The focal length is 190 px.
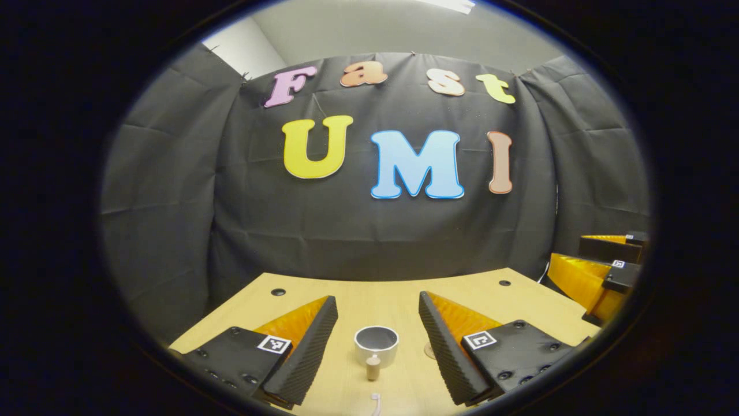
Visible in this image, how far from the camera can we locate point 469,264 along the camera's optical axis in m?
0.68

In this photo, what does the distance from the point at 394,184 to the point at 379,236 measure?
8.76 inches

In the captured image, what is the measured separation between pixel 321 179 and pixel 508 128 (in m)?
0.90

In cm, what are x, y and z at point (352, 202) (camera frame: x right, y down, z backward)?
(-6.5, -3.6, -67.3)

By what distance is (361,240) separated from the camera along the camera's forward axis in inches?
26.71

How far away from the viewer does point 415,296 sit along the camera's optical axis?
0.57m

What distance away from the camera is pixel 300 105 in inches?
25.78

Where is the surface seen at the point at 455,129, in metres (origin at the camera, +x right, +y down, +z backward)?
(0.370, -0.402, -0.665)

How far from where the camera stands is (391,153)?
2.166 feet

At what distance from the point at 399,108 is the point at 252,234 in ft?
2.87

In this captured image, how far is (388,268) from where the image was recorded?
2.242 feet

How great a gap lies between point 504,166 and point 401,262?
0.63 metres

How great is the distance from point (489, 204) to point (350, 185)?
1.887 ft

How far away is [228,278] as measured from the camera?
0.68 m

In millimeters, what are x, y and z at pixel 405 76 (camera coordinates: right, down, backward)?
(170, -736, -654)

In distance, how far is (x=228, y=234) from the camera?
67.0cm

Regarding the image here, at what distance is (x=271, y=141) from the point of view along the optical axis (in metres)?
0.66

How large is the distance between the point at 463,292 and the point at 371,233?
1.415 ft
